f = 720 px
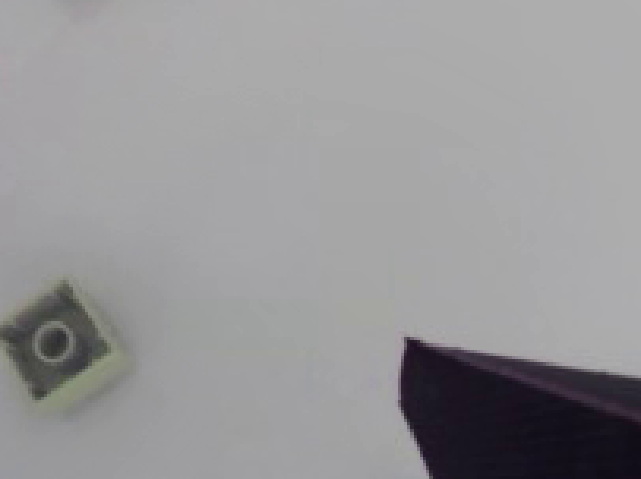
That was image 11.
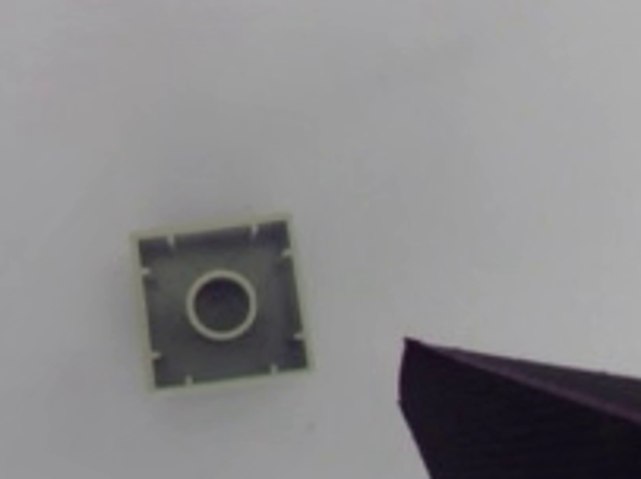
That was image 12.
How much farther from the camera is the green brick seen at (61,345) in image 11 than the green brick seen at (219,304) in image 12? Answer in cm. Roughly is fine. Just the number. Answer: 8
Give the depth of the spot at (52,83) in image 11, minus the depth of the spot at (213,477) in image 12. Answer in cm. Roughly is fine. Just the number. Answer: 12
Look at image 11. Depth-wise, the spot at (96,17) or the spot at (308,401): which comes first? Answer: spot at (308,401)
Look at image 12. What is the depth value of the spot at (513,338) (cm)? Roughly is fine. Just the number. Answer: 16
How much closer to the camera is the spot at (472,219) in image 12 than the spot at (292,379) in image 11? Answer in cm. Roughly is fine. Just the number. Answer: 6
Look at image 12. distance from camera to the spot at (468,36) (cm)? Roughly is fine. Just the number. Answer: 17
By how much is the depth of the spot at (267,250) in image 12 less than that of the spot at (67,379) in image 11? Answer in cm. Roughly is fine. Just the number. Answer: 7
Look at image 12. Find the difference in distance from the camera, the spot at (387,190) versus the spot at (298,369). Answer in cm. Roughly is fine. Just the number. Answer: 2
